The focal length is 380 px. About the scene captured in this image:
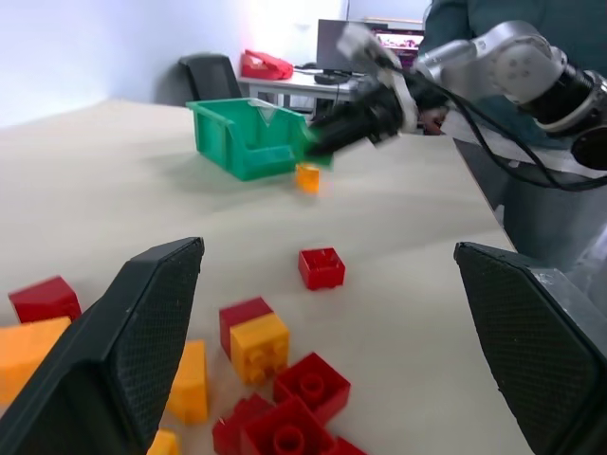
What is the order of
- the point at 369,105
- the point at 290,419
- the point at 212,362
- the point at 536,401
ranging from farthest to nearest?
the point at 369,105, the point at 212,362, the point at 290,419, the point at 536,401

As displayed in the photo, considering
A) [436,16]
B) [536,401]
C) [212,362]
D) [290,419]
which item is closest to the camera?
[536,401]

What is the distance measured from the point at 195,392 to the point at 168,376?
0.12 m

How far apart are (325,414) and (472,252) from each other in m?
0.13

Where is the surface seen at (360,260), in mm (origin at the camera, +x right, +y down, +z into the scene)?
(49, 27, 323)

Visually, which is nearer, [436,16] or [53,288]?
[53,288]

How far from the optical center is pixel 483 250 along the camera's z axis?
8.8cm

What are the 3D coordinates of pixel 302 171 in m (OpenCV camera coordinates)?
(-0.002, -0.071, 0.461)

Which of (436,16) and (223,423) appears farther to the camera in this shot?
(436,16)

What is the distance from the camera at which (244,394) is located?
0.20 metres

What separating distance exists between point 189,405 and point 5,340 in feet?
0.33

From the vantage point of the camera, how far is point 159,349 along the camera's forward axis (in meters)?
0.07

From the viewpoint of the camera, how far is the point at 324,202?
0.42m

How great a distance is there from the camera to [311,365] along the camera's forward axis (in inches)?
7.77

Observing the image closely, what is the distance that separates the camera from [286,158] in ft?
1.68

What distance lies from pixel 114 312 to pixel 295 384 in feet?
0.48

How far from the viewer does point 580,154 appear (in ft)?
1.20

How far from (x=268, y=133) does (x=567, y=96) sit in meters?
0.40

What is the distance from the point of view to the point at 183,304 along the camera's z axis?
0.09 metres

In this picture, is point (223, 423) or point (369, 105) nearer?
point (223, 423)

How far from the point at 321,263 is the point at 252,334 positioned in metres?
0.11

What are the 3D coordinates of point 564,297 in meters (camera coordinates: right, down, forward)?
(0.048, 0.012, 0.067)

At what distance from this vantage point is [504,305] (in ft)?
0.26
